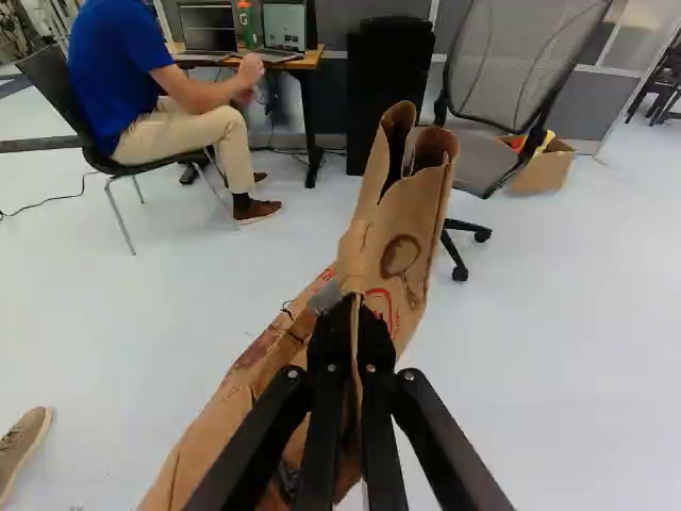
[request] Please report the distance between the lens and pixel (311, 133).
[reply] The depth is 172 cm.
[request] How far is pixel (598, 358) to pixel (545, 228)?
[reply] Around 84 cm, point to point.
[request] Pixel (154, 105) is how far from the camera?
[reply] Around 101 cm.
